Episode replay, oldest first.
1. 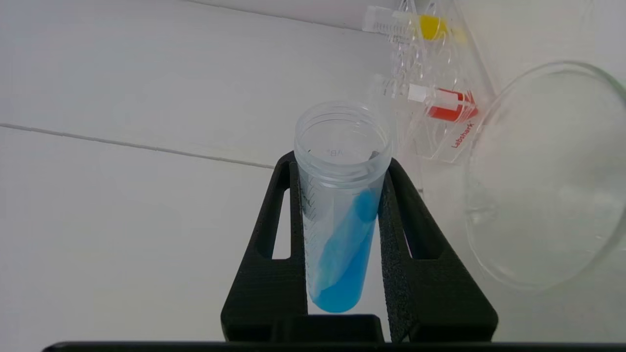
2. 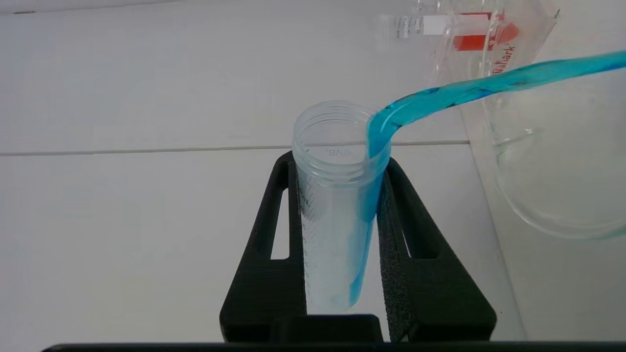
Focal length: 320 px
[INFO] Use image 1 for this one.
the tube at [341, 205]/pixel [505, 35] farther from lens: Pixel [505, 35]
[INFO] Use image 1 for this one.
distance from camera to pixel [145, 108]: 0.476 m
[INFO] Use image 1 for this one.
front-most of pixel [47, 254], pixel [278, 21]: Pixel [47, 254]
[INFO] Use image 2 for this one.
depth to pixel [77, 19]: 0.641 m
